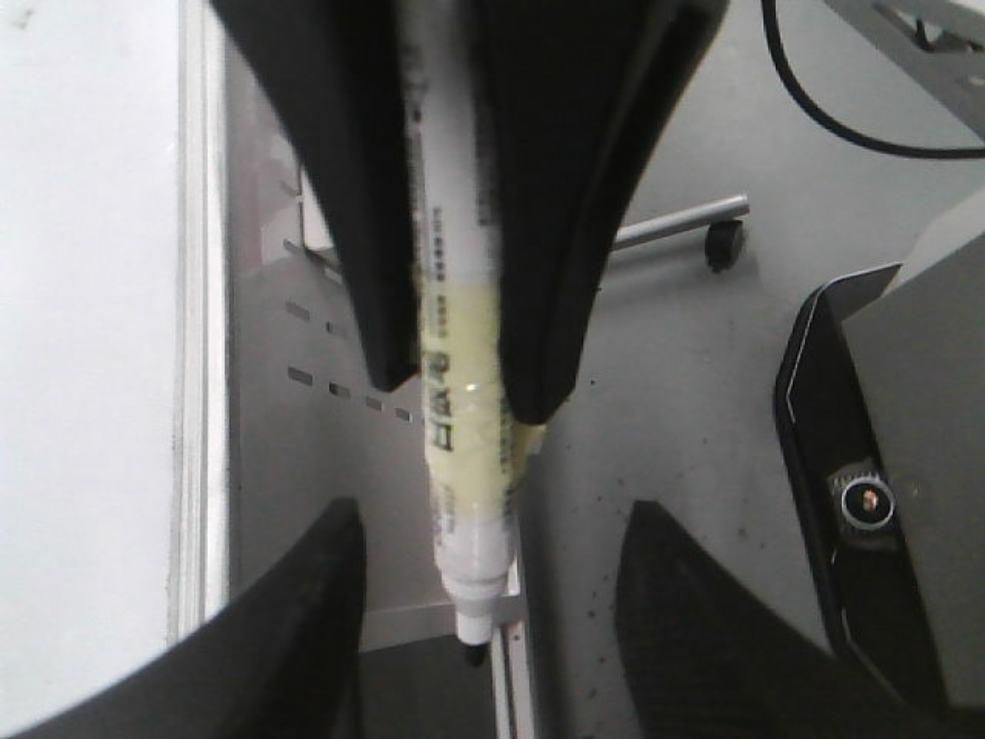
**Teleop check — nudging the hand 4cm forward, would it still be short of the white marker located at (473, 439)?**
No.

